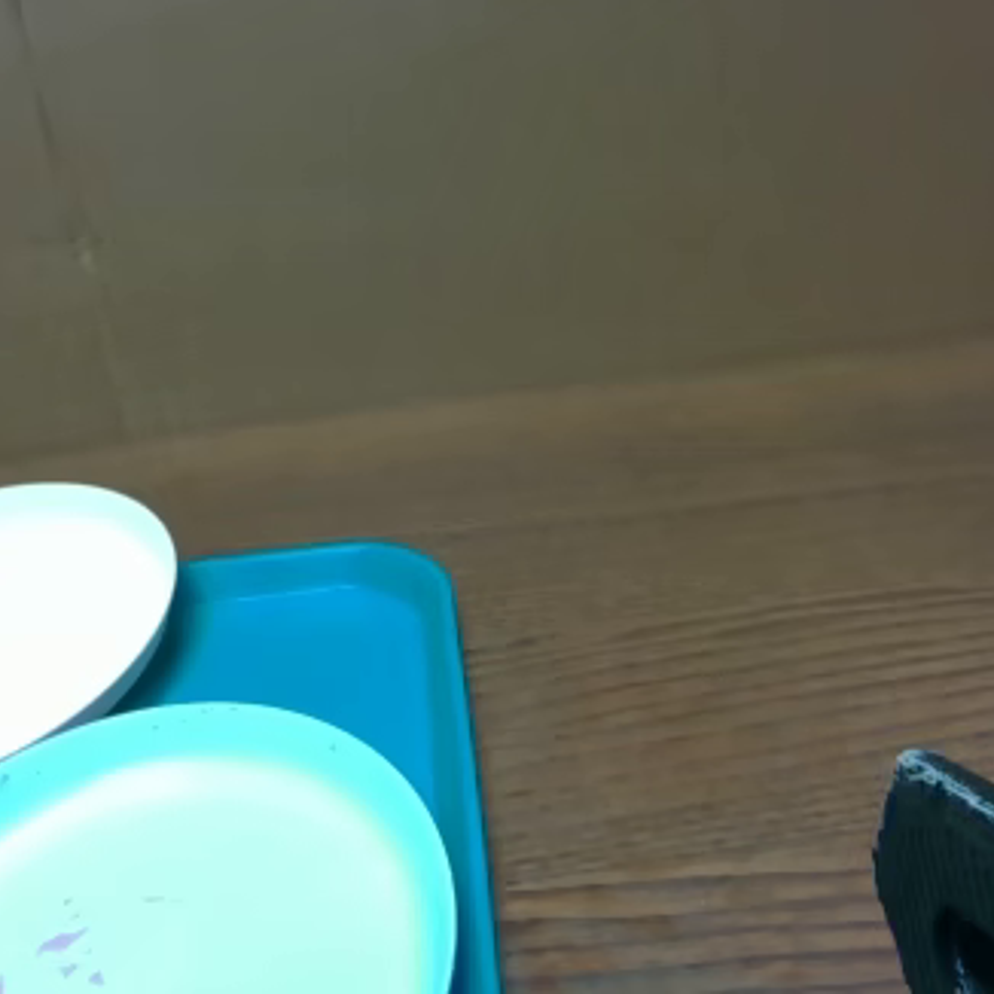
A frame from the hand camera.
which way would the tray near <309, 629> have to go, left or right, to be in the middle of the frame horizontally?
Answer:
right
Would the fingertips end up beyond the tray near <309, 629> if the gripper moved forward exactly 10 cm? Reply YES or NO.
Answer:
NO
